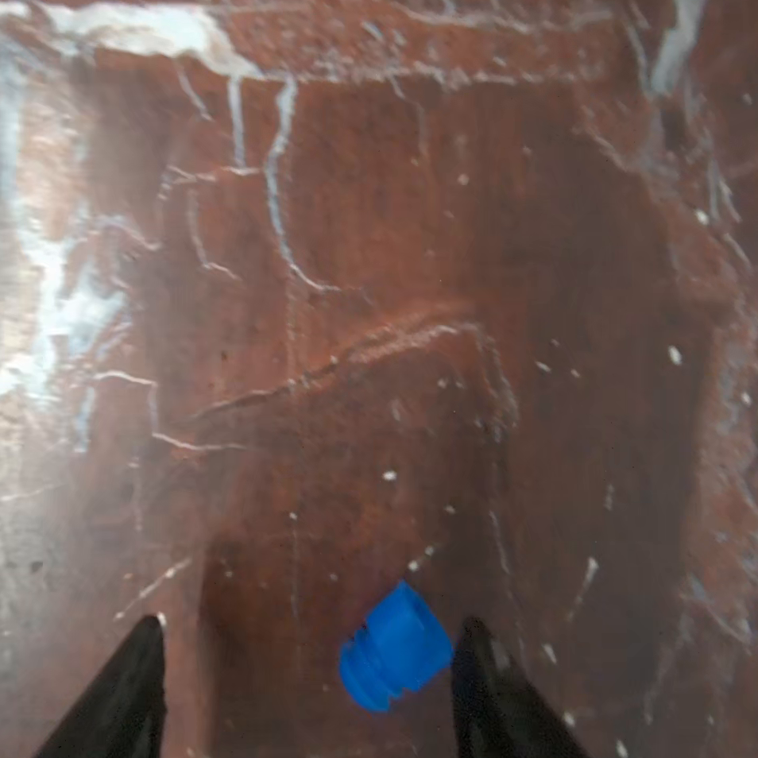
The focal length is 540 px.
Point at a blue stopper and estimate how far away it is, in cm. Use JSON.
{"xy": [399, 651], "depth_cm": 10.6}
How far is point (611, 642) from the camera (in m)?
0.121
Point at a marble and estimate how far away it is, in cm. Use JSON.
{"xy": [214, 240], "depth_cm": 11.4}
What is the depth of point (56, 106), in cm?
11.2
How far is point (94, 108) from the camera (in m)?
0.112
